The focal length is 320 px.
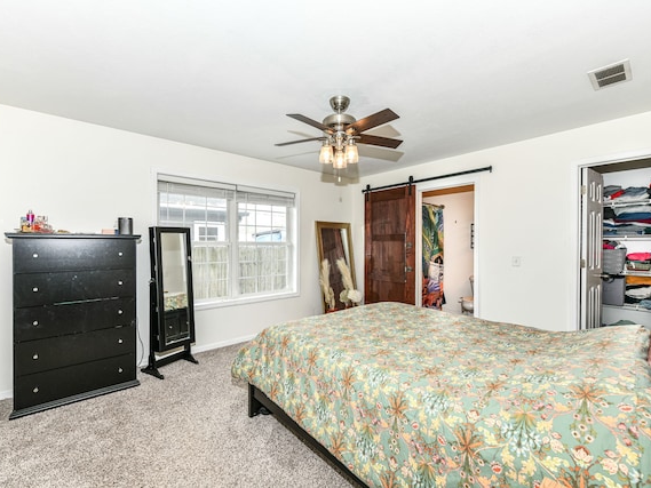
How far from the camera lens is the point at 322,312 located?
16.6ft

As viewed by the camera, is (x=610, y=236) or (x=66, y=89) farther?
(x=610, y=236)

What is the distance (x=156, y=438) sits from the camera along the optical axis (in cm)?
212

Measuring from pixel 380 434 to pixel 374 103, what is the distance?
2.31m

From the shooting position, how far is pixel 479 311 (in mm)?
3994

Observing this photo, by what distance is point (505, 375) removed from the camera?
141 centimetres

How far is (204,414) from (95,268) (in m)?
1.54

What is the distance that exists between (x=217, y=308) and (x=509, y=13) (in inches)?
148

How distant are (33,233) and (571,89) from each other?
422cm

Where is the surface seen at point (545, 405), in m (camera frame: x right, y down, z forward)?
(0.77, 0.57, 1.16)

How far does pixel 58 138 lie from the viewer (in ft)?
9.34

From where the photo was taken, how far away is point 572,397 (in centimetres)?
115

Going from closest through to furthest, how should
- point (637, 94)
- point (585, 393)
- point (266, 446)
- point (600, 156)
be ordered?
point (585, 393) → point (266, 446) → point (637, 94) → point (600, 156)

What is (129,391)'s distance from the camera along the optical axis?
109 inches

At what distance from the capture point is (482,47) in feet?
6.28

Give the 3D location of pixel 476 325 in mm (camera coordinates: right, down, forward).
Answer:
(1096, 593, 2377)

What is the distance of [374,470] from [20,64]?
3155 millimetres

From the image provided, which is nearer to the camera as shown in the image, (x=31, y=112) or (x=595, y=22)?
(x=595, y=22)

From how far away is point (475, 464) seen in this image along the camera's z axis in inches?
45.8

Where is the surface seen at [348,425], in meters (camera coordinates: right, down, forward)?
(0.11, 0.90, 1.59)

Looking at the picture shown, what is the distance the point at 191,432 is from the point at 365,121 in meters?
2.43

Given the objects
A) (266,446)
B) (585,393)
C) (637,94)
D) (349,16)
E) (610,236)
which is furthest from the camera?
(610,236)

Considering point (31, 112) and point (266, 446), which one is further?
point (31, 112)
